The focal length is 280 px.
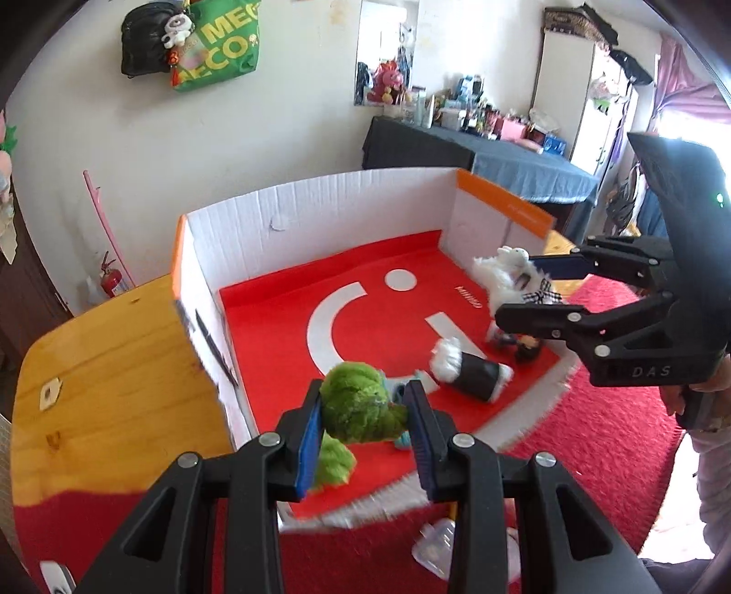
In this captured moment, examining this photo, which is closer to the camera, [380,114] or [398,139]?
[398,139]

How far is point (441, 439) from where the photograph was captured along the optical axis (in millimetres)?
81

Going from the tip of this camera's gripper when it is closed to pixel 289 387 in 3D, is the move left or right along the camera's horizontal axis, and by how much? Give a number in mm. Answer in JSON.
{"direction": "left", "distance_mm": 58}

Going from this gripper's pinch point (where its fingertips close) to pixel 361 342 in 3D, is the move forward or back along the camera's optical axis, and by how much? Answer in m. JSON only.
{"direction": "forward", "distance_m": 0.107}

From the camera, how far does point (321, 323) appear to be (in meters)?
0.249

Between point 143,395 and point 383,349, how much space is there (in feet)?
0.736

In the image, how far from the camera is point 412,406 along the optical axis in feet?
0.334

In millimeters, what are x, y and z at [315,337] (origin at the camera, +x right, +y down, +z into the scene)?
(-43, 17, 237)

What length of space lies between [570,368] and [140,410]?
35.0cm

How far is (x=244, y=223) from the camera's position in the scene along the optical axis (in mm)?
208

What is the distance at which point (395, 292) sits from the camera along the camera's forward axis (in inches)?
11.17

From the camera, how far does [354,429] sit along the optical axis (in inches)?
3.85

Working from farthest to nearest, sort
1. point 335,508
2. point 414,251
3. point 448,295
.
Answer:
point 414,251, point 448,295, point 335,508

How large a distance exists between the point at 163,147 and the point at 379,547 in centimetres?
134.6

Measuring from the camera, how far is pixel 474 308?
0.890 ft

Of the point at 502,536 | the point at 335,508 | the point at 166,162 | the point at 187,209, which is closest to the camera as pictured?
the point at 502,536

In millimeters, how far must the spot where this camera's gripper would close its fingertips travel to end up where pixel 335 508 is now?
83

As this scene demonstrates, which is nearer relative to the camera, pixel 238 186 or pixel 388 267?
pixel 388 267

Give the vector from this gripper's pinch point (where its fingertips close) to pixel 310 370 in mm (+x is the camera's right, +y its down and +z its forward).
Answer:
(-44, 7, 84)

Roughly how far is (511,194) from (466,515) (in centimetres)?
26.2

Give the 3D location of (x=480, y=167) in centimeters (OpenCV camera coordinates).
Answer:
(35.5, -46.8, 73.2)

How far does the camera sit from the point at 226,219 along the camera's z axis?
19.6 centimetres

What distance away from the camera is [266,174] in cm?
109.6

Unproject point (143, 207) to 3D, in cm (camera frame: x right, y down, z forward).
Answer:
(-99.1, -48.7, 88.2)

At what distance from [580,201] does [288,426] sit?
1753mm

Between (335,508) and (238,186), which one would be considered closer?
(335,508)

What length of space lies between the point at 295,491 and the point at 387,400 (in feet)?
0.172
